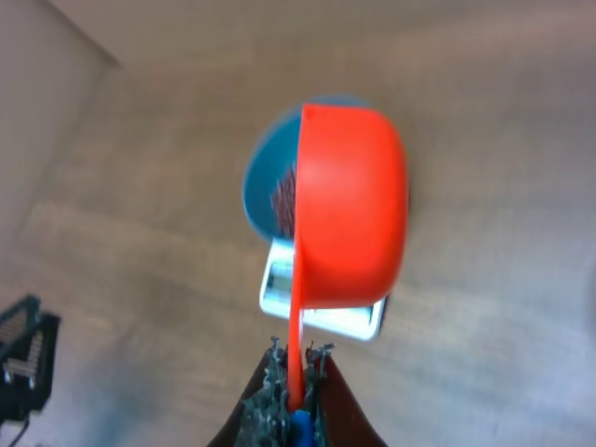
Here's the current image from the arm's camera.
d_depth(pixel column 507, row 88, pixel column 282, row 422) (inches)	15.6
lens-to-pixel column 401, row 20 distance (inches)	22.5
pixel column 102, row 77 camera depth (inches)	40.2
